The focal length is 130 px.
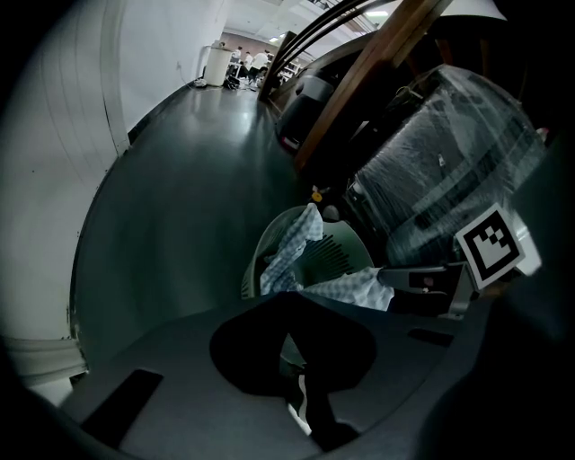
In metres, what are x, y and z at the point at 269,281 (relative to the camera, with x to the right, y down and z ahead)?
(-0.056, 0.183, 0.448)

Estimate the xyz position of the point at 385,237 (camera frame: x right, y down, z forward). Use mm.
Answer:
(404, 37, 475)

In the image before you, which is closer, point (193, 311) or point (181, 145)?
point (193, 311)

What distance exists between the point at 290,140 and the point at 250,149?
39.7 cm

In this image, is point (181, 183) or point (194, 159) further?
point (194, 159)

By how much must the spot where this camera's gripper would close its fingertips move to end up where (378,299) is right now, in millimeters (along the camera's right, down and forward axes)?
(139, 59, 66)

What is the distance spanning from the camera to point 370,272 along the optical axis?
205mm

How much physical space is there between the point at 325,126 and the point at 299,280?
0.867 metres

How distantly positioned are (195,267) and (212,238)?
126 mm

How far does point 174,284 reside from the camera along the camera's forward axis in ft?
1.169

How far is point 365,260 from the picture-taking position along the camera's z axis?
1.148 ft

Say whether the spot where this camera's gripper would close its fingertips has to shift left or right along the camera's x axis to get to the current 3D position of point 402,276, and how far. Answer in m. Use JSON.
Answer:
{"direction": "right", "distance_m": 0.149}

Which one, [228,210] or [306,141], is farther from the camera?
[306,141]

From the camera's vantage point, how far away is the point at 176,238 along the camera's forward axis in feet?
1.397

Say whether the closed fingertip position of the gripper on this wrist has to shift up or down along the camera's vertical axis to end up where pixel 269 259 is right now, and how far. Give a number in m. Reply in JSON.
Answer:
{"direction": "down", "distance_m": 0.055}

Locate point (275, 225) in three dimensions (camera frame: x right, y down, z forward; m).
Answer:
(-0.022, -0.008, 0.297)

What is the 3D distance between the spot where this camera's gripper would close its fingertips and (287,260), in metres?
0.340

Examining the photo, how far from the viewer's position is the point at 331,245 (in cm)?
42.8

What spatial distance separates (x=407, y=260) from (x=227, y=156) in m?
1.057

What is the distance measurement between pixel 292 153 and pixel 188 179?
86.9cm

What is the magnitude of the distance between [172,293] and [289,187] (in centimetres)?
78.7

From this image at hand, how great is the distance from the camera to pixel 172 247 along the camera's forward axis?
40.6 centimetres

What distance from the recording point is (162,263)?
36.5cm

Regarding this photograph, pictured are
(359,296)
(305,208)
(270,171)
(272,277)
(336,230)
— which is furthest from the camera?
(270,171)

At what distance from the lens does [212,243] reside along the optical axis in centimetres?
47.9

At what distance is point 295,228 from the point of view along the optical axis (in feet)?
1.189

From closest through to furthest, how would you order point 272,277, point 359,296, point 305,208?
1. point 359,296
2. point 305,208
3. point 272,277
